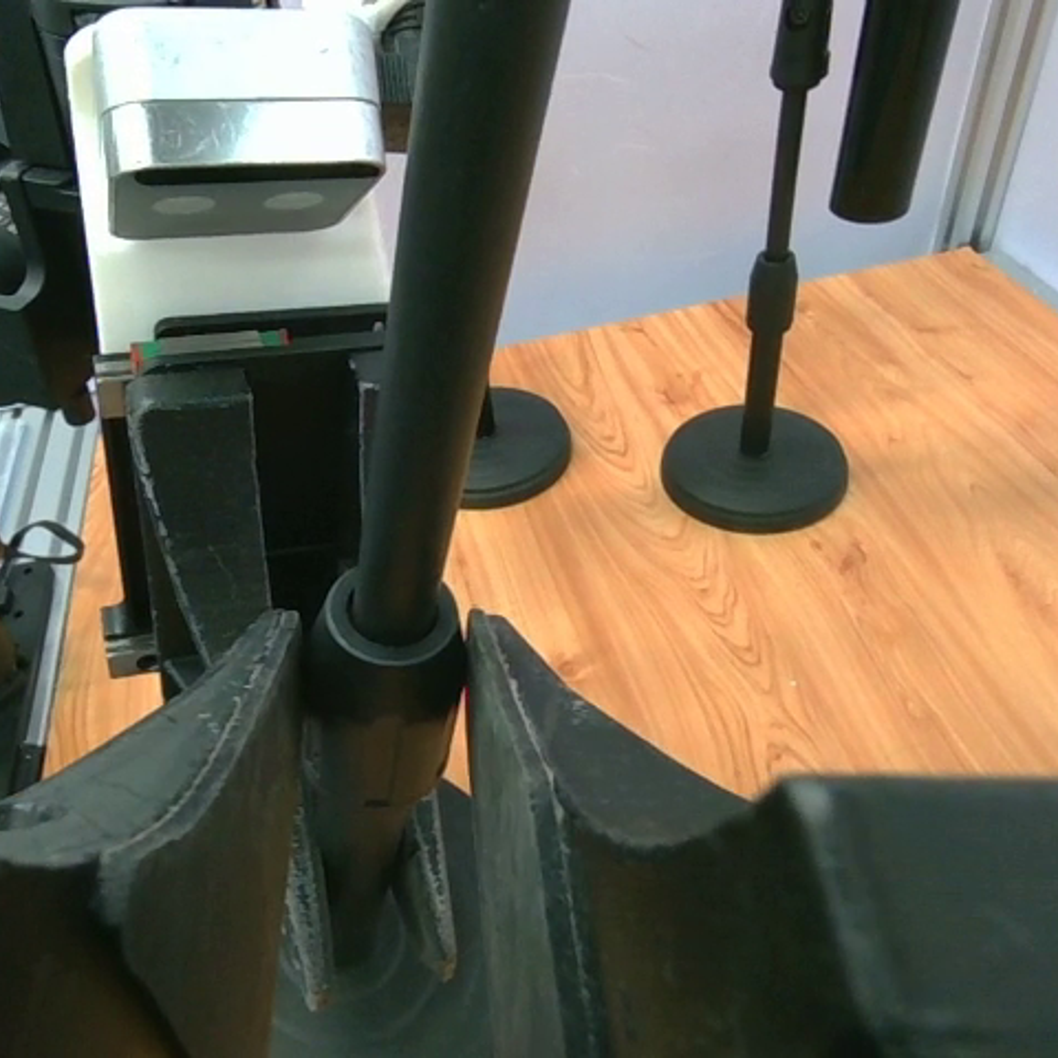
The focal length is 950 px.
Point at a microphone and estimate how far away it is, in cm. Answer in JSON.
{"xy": [895, 104], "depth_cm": 40.6}
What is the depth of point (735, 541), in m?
0.552
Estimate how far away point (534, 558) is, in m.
0.568
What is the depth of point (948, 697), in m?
0.454
